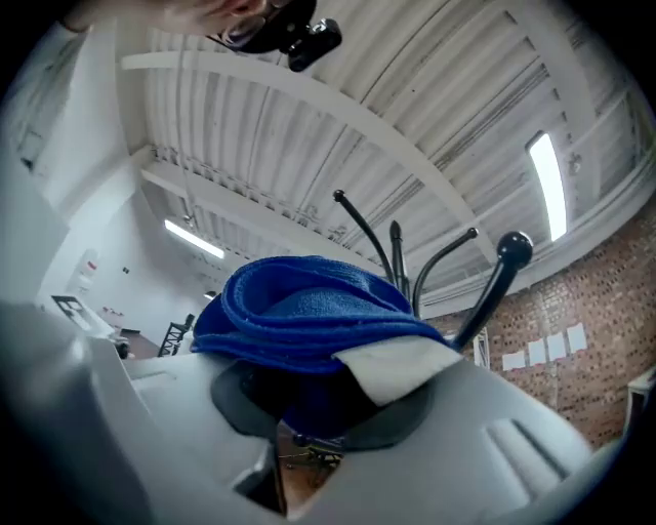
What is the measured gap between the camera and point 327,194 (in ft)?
5.12

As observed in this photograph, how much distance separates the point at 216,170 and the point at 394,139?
1.92 metres

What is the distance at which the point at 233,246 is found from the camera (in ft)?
9.45

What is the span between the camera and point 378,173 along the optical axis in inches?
49.50

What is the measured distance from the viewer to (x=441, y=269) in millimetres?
2122

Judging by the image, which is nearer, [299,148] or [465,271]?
[299,148]

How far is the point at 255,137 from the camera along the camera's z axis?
1159 millimetres

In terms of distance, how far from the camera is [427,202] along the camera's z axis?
1347mm

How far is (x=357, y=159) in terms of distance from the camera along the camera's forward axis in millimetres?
1196

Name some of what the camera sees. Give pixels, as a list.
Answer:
- cloth (306, 307)
- pole (397, 256)

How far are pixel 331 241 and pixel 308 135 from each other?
1316 mm

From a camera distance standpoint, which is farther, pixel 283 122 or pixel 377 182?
pixel 377 182

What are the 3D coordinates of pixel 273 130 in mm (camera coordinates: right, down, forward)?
(-468, -1130, 1091)

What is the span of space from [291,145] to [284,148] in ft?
0.27

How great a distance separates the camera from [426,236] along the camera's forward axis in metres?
1.69

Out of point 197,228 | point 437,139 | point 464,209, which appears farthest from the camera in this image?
point 197,228

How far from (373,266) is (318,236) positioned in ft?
3.16

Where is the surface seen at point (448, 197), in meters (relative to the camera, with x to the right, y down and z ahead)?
(1.008, -0.512, 1.036)
